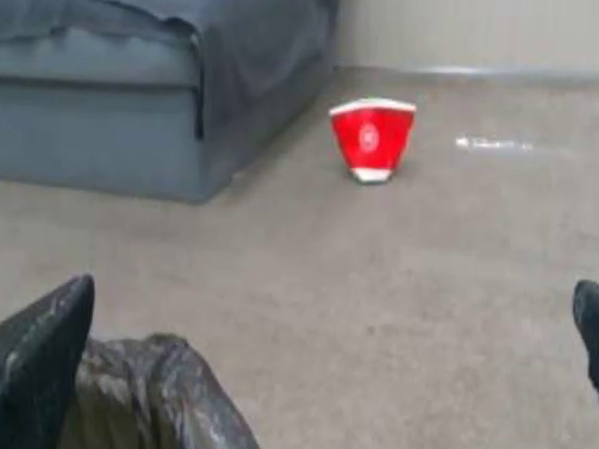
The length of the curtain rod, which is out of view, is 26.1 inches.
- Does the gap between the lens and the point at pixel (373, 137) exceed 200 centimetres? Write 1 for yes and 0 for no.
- 0
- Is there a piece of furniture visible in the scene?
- Yes, there is a piece of furniture in the scene.
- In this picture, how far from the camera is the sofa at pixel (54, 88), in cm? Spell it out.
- One hundred eight centimetres
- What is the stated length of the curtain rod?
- The stated length of the curtain rod is 26.1 inches.
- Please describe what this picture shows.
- The picture shows a red and white container on a grey-brown floor near a piece of grey upholstered furniture, with dark gripper parts and crumpled dark plastic in the foreground.
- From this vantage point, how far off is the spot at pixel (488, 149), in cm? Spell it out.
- One hundred seventeen centimetres
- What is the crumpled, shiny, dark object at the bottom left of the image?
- It appears to be a piece of dark plastic, such as a bag.
